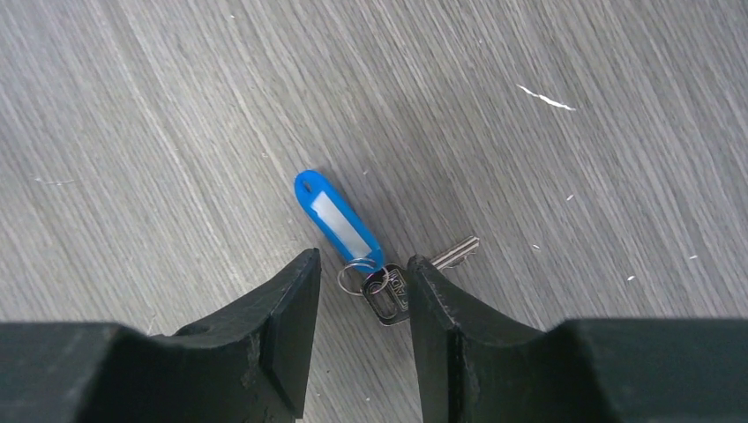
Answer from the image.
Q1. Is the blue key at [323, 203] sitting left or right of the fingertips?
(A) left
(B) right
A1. A

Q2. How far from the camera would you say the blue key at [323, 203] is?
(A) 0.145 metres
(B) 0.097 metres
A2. A

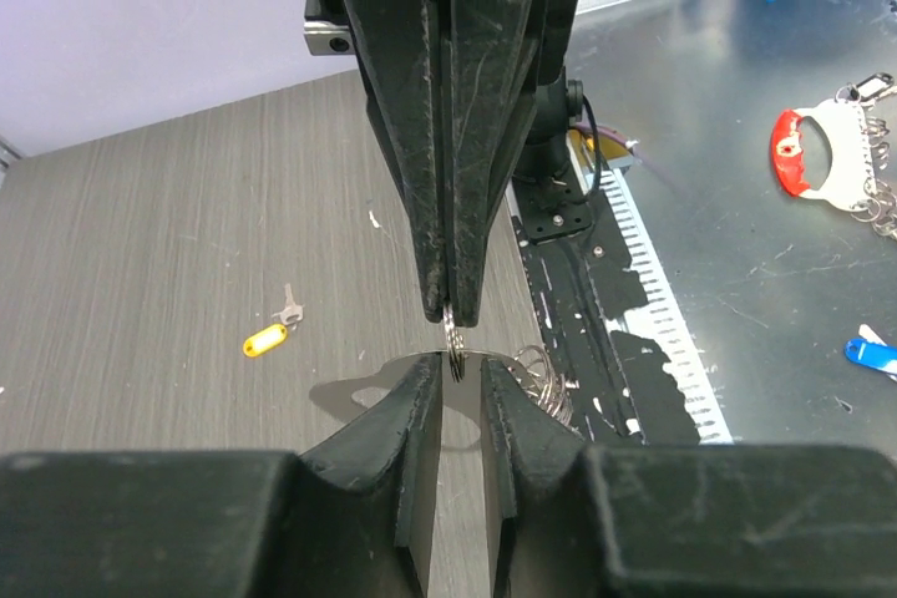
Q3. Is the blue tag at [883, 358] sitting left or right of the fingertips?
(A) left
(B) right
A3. B

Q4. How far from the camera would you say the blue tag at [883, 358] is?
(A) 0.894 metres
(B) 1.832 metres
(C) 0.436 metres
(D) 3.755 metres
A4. C

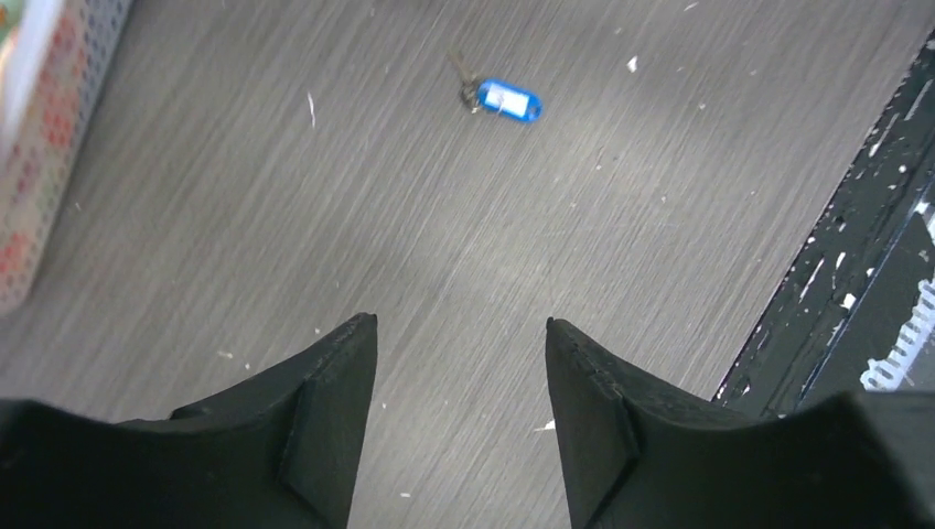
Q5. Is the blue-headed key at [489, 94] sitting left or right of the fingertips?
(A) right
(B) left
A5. A

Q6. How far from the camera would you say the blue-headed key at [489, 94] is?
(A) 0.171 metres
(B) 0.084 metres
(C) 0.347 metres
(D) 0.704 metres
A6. C

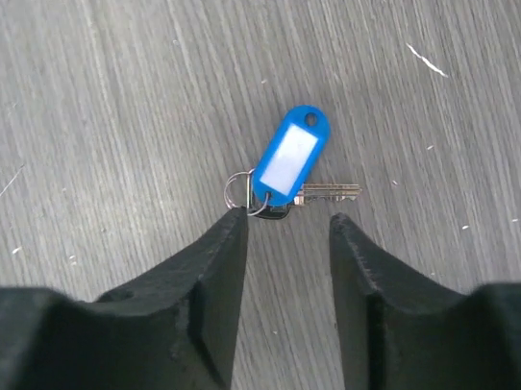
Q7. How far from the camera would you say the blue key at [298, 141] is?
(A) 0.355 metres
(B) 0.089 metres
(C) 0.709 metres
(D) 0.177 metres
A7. D

